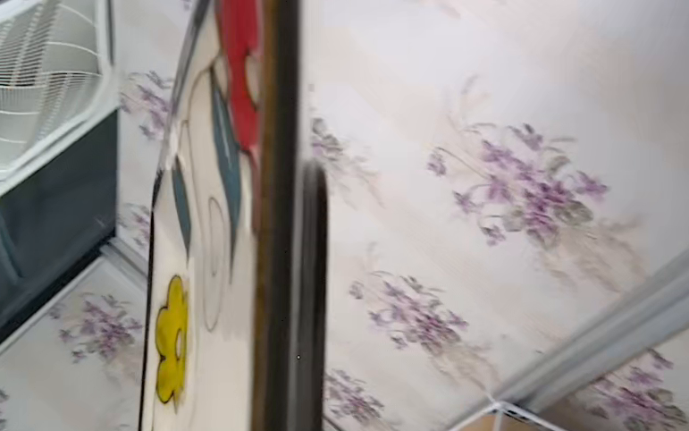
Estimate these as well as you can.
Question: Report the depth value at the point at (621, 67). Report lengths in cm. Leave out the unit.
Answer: 43.0

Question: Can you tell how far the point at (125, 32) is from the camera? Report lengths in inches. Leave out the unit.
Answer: 26.1

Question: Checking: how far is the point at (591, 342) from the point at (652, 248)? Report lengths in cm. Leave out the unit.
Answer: 7.8

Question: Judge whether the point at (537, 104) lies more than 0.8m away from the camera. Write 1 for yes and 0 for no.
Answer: 0

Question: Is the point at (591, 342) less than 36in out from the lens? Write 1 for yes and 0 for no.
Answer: 1

